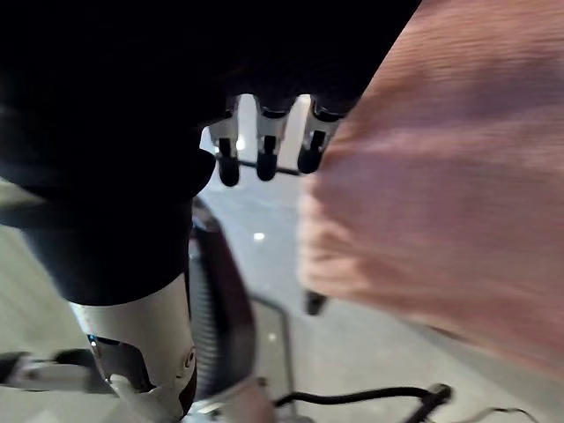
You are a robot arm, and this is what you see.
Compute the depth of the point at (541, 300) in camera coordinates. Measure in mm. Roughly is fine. 145
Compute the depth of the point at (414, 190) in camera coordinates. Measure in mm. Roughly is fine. 157
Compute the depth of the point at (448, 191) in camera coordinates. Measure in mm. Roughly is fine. 148
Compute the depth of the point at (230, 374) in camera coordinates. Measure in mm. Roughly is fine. 209
